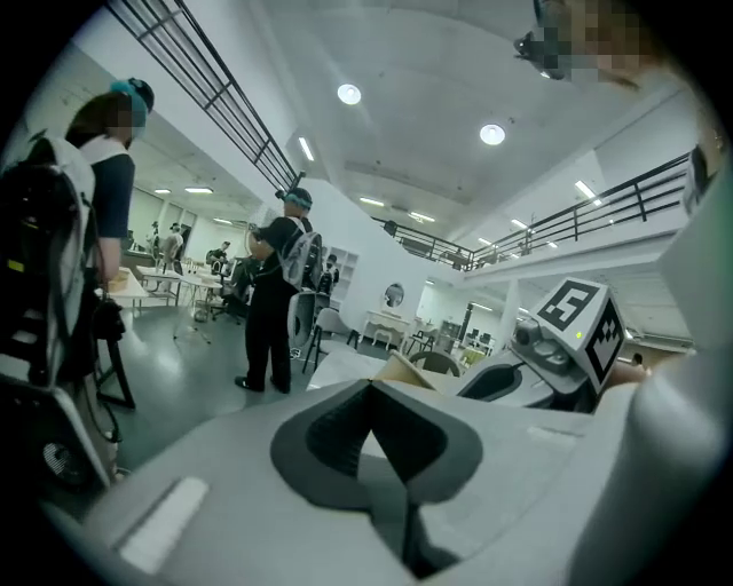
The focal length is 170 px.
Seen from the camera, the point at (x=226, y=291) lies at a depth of 2.2m.
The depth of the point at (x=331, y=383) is 0.5m.
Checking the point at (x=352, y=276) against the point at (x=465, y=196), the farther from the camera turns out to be the point at (x=465, y=196).
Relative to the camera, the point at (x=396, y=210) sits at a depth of 7.8m.
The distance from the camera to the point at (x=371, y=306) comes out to 3.9m.
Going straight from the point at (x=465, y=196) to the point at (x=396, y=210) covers 3.3m.
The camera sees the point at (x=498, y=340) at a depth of 3.1m.
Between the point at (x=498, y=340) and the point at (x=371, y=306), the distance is 2.9m.
